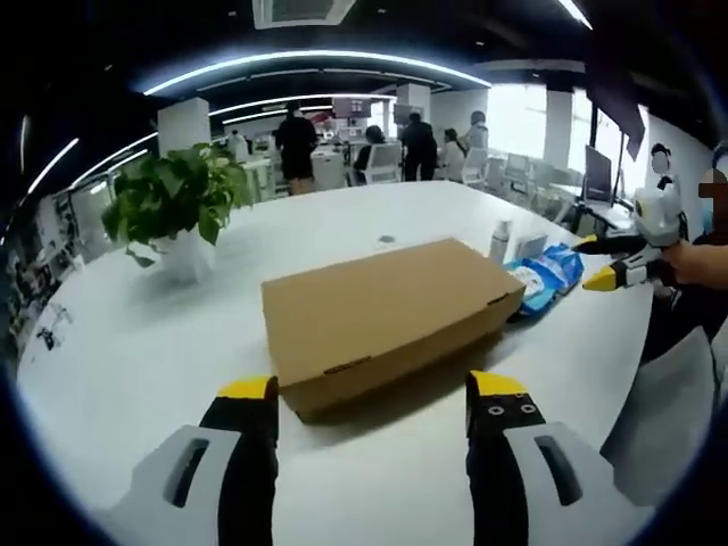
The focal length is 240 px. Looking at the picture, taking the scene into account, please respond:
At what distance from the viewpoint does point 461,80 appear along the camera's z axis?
4155mm

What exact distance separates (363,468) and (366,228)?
22.18 inches

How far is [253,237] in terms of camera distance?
0.622 meters

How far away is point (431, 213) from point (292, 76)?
17.825ft

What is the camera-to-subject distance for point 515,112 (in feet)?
12.153

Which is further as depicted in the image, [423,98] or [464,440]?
[423,98]

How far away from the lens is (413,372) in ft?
0.882

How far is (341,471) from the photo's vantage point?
0.552 feet

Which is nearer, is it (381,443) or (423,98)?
(381,443)

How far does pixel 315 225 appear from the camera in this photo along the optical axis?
26.38 inches

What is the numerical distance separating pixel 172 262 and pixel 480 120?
3.870m

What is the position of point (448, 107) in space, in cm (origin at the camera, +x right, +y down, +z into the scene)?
(201.2, -433.1, 506.1)

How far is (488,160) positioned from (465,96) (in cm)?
223.7

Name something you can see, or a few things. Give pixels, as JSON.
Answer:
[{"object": "white table", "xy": [137, 364]}]

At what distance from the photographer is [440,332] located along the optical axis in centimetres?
21.3

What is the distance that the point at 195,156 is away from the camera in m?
0.308

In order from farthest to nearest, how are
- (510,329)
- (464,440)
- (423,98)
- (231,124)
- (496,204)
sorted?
1. (423,98)
2. (231,124)
3. (496,204)
4. (510,329)
5. (464,440)

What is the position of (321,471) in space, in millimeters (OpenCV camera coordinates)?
(-49, 192, 167)
